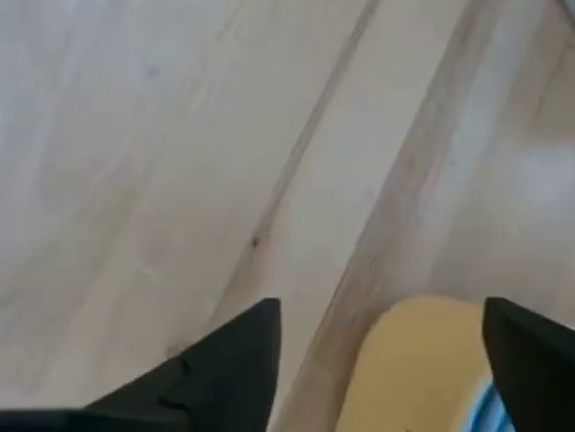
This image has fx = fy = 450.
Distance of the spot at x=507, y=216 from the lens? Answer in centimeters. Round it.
It's about 24 cm away.
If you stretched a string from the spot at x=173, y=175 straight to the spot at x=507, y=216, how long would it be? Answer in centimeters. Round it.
Straight line: 18 cm.
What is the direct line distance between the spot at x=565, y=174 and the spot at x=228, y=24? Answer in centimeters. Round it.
Roughly 21 cm.
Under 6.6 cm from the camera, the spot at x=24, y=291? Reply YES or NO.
NO
